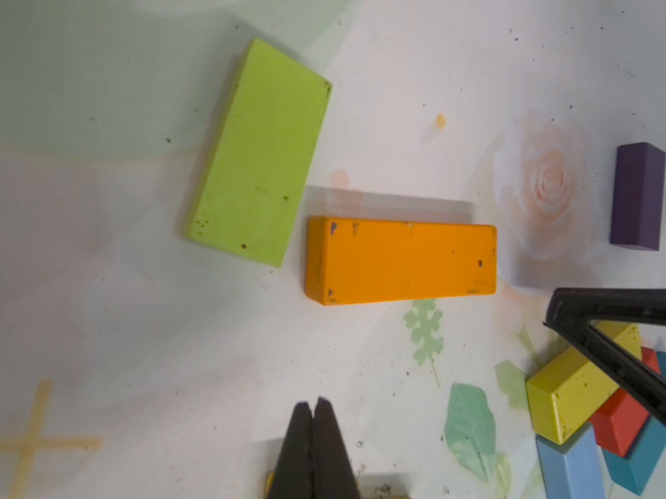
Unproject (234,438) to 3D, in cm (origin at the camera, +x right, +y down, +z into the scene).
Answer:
(-3.3, 5.8, 12.3)

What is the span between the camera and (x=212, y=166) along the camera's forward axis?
10.1 cm

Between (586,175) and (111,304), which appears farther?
(586,175)

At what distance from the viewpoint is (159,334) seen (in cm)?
10.9

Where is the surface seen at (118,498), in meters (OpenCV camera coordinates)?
(-0.063, 0.067, 0.107)

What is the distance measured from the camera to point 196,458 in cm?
11.7

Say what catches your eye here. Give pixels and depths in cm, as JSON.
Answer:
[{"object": "green block", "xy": [258, 154], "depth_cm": 10.8}]

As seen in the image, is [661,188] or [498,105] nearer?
[498,105]

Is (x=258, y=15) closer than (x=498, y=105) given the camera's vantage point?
Yes

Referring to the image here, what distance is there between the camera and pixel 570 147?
0.211 metres

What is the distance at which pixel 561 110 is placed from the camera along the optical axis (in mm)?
205

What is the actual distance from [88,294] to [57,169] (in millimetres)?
33

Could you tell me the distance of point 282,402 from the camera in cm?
13.0

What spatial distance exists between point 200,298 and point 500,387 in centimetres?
15.5

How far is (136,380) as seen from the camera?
107 millimetres

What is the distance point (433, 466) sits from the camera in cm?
16.9

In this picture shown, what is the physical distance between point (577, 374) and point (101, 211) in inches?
9.12
